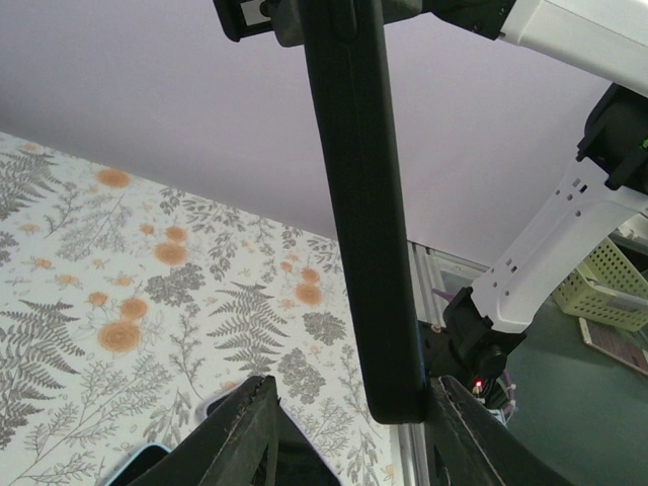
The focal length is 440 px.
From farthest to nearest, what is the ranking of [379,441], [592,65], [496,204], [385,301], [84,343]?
[496,204] → [379,441] → [84,343] → [592,65] → [385,301]

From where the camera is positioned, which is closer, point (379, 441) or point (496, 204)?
point (379, 441)

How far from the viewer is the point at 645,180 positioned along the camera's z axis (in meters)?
0.34

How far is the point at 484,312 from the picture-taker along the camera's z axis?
48.0 centimetres

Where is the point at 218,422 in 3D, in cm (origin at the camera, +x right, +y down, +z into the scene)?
(-1.7, 2.9, 7.0)

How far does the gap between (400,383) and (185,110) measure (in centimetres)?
68.8

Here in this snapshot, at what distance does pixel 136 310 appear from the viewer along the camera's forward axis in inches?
20.04

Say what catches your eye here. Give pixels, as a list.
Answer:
- yellow basket (613,284)

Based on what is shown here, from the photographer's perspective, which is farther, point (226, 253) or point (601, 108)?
point (226, 253)

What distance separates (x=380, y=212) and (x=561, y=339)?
0.83 m

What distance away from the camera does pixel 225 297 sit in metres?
0.57

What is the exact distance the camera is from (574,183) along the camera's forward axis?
398 mm

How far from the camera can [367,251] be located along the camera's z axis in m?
0.08

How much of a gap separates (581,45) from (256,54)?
1.555 feet

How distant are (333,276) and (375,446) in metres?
0.27

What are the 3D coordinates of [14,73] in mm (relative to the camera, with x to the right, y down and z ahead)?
(-459, -252, 666)

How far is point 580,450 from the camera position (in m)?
0.58

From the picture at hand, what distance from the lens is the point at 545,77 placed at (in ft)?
2.13
